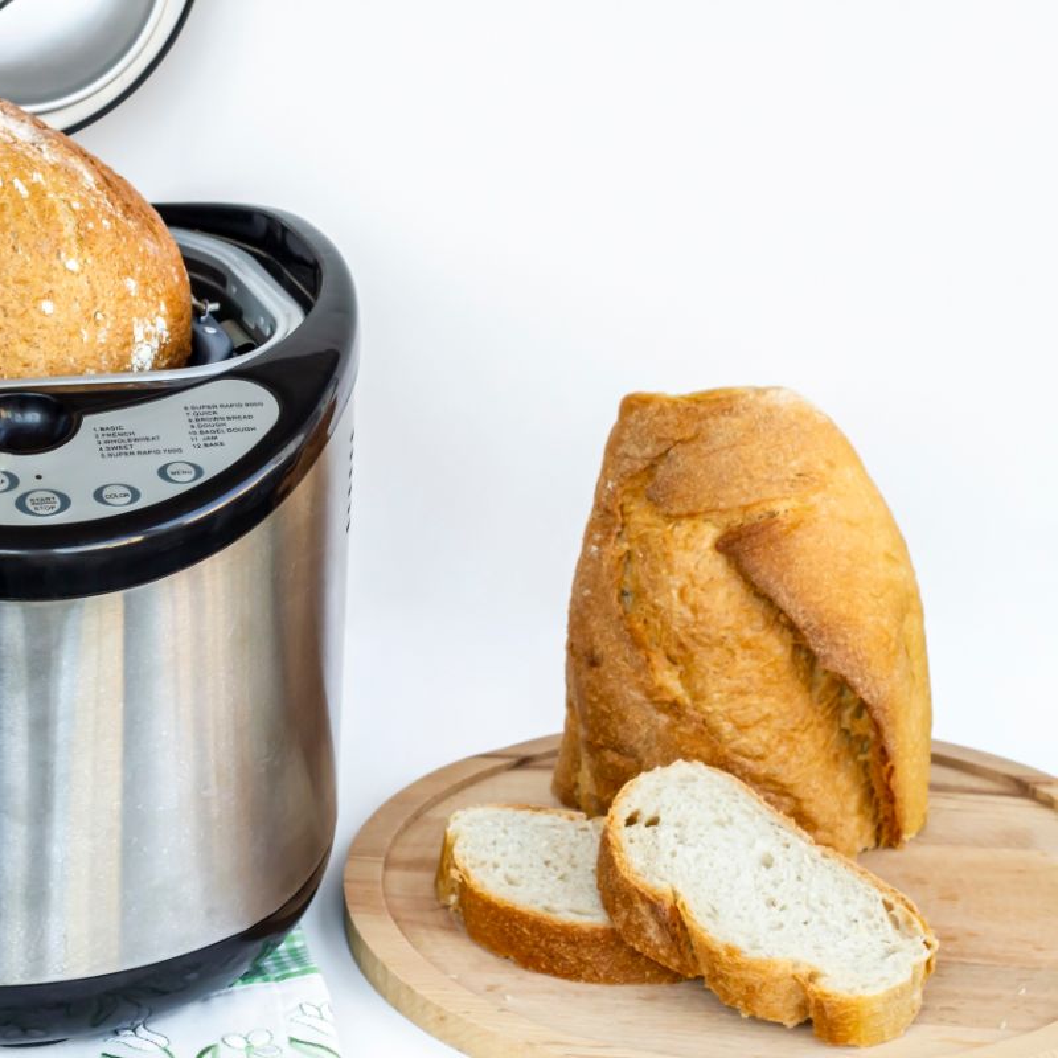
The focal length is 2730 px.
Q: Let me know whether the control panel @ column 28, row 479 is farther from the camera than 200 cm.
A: No
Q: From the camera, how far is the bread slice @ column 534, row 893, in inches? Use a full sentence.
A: In this image, the depth of the bread slice @ column 534, row 893 is roughly 42.4 in.
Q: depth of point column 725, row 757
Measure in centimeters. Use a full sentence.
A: The z-distance from the camera to point column 725, row 757 is 113.0 cm.
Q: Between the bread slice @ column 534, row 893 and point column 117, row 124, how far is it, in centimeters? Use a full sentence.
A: The direct distance between point column 117, row 124 and the bread slice @ column 534, row 893 works out to 43.0 cm.
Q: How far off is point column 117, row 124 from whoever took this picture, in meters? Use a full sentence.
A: From the lens, point column 117, row 124 is about 1.285 m away.
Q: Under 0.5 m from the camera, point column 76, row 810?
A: No
